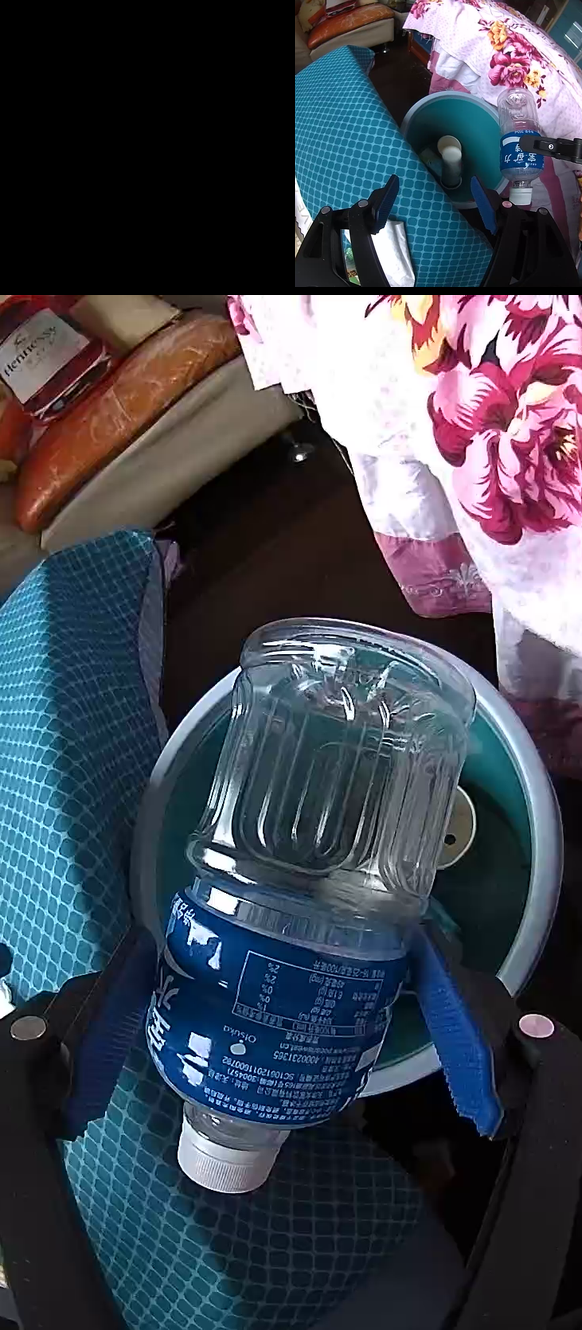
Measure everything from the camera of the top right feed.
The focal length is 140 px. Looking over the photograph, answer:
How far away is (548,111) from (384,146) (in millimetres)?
333

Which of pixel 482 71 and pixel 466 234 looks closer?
pixel 466 234

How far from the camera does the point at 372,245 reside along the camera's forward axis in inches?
1.68

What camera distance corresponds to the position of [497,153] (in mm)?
304

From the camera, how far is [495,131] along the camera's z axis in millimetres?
304

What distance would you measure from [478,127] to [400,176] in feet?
0.843

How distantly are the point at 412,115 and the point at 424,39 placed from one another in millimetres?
448

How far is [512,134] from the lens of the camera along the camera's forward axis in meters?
0.149

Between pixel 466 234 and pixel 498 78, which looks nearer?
pixel 466 234

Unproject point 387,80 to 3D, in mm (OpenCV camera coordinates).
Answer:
(-359, -449, 848)

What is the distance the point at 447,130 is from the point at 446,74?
20.8 centimetres

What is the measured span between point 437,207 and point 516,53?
36.7 centimetres

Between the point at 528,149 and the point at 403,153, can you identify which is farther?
the point at 403,153

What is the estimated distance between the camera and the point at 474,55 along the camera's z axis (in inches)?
12.75

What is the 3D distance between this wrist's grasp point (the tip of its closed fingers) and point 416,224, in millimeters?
63

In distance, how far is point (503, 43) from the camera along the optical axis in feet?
0.776

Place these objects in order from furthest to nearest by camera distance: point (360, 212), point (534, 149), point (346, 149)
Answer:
point (346, 149)
point (534, 149)
point (360, 212)

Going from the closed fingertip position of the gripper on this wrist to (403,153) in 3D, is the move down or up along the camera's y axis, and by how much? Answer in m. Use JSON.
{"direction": "up", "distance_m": 0.023}

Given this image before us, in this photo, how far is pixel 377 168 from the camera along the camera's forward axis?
0.494 feet

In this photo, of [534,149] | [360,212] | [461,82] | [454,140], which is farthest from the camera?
[461,82]

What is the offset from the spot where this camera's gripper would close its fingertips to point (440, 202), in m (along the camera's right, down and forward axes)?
(0.007, 0.035, 0.020)

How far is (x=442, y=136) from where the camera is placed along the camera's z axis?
1.345 ft

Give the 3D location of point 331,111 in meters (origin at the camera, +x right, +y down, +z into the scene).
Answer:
(-0.169, -0.051, 0.162)

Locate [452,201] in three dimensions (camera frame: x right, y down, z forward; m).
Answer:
(0.025, 0.098, 0.215)

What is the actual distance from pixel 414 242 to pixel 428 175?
0.087 meters

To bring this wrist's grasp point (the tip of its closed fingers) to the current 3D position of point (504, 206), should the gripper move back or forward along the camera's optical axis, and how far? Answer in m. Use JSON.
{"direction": "back", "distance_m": 0.060}

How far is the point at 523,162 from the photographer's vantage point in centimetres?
12.9
